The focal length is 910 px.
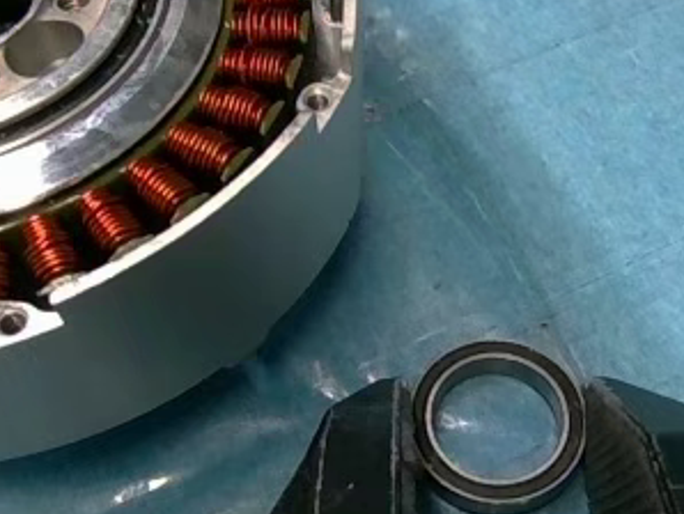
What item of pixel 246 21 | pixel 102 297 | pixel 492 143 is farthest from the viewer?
pixel 492 143

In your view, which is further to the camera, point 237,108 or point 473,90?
point 473,90

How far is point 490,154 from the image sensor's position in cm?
12.0

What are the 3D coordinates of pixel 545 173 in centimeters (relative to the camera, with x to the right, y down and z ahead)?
(2.7, -1.1, 11.9)

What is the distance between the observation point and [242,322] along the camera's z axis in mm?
92

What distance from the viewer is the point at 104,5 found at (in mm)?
100

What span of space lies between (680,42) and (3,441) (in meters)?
0.10

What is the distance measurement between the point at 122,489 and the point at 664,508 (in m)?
0.06

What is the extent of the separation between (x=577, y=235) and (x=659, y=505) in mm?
50

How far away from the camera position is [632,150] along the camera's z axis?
120 millimetres

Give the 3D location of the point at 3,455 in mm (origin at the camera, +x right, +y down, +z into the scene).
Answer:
(-33, 20, 90)

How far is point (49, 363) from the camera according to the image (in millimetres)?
82

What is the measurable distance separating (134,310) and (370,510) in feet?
0.09

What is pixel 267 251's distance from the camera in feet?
0.30

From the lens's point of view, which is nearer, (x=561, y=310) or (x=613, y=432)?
(x=613, y=432)

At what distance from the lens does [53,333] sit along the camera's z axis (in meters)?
0.08

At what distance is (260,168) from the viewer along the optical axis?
0.08m

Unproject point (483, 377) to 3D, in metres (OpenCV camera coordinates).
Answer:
(0.017, 0.014, 0.104)

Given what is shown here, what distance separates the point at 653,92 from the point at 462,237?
0.121 ft

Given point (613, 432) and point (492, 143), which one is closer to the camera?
point (613, 432)

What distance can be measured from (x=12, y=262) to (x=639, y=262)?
72 mm

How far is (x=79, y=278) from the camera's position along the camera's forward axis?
0.08m

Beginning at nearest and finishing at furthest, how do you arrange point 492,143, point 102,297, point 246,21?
1. point 102,297
2. point 246,21
3. point 492,143
